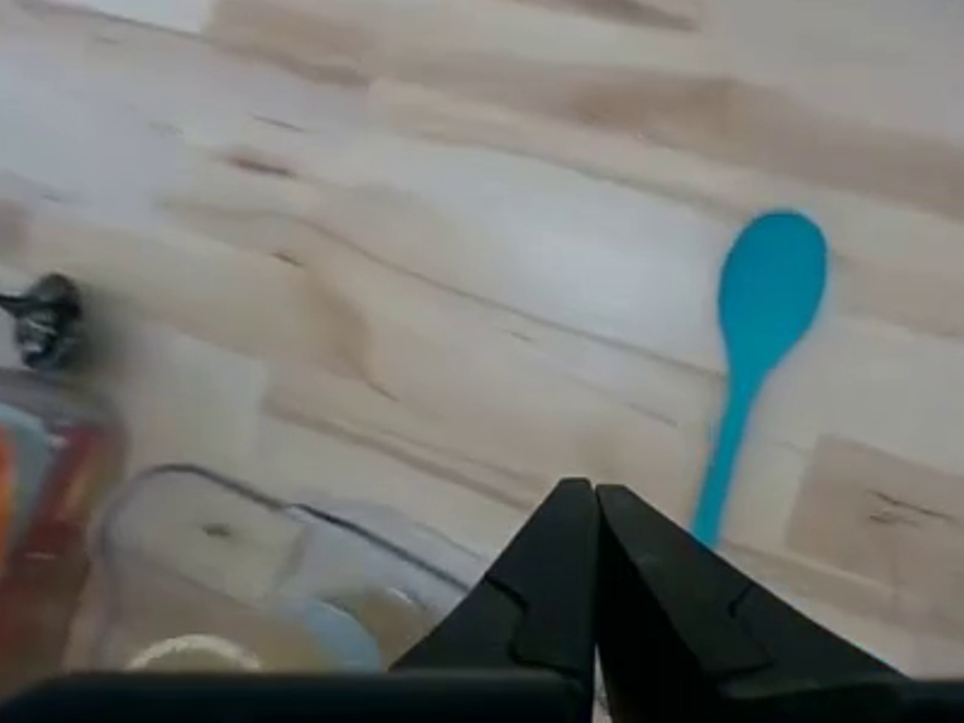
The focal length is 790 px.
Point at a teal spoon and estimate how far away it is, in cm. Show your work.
Position in the image: (777, 259)
Edge pixels: (694, 518), (796, 212)
Apparent size = √((796 − 694)² + (518 − 212)²) = 323 px
True size ≈ 11.5 cm
Depth = focal length × true size ÷ apparent size = 790 × 11.5 ÷ 323 = 28.1 cm
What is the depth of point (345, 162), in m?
0.335
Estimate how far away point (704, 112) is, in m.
0.303
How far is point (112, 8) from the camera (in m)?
0.372
